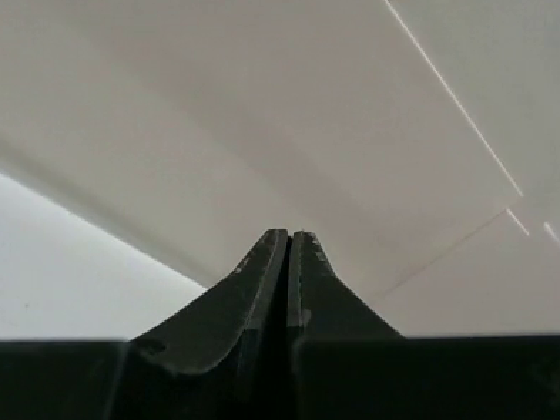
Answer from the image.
Is it more than 43 centimeters from the camera to the spot at pixel (495,158)? True or false? Answer: True
Is it more than 200 centimeters from the camera to the spot at pixel (371,274)? True or false? Answer: False
Is it more than 30 centimeters from the camera to the spot at pixel (255,24)? True or false? Answer: True
Is it more than 70 centimeters from the camera to the spot at pixel (479,306)? True or false? Answer: True
Is it more than 130 centimeters from the camera to the spot at pixel (234,239)? True or false? Answer: False
Is it more than 100 centimeters from the camera to the spot at pixel (147,67)? True or false? Answer: False
